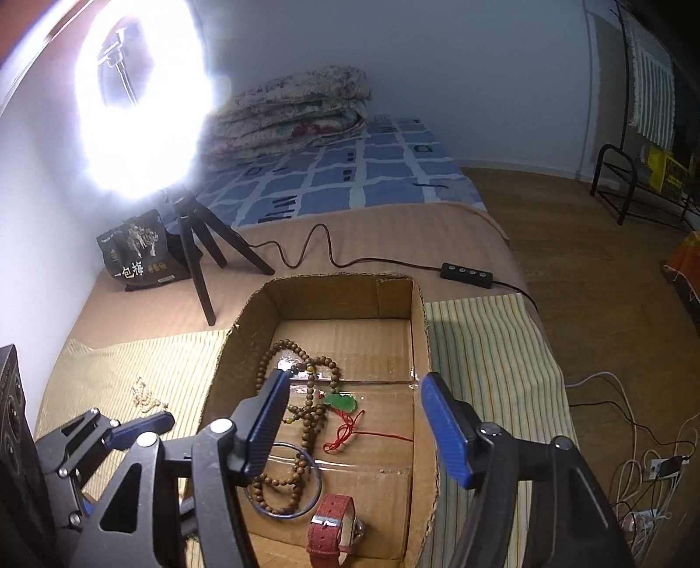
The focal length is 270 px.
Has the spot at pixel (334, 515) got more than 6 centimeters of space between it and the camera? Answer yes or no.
Yes.

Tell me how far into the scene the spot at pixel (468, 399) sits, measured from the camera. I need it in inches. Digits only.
8.7

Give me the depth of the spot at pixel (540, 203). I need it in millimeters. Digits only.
1038

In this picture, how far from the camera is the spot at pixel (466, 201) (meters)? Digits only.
0.471

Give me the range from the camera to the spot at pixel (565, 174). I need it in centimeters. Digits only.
120.5

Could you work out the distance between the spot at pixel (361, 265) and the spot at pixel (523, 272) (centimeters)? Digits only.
69.9

